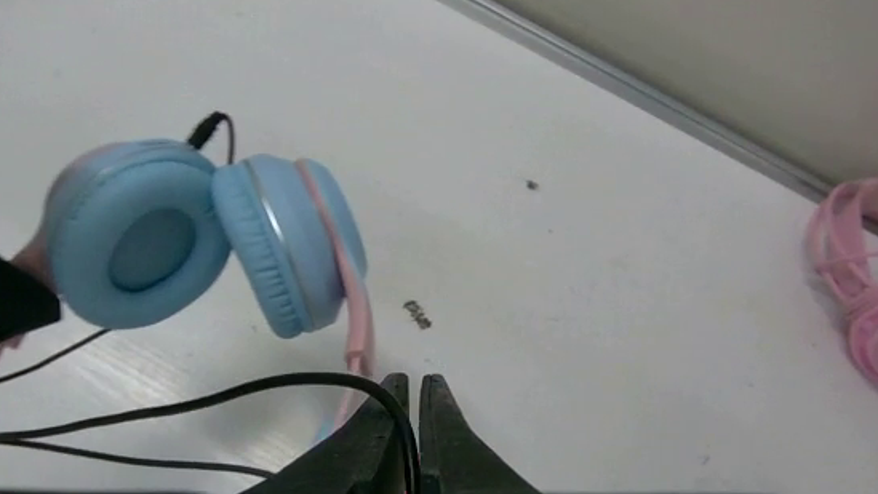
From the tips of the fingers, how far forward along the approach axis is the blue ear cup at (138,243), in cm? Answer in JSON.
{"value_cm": 11.6}

